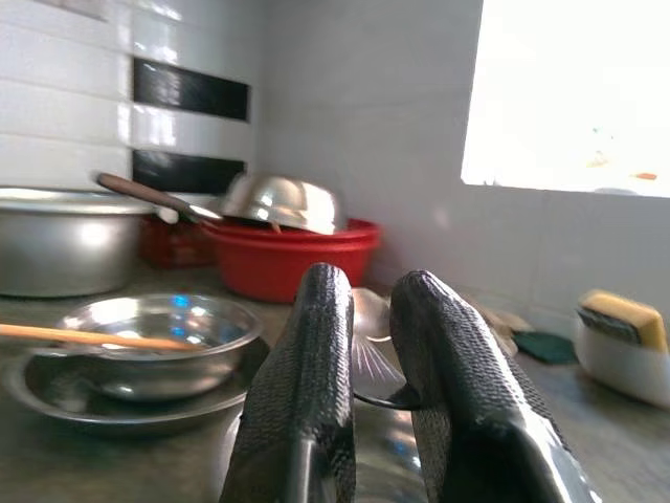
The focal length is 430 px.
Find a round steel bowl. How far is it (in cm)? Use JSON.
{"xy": [264, 198], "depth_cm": 60.7}
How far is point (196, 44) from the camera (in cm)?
91.2
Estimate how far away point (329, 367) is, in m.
0.063
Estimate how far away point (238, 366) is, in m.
0.337
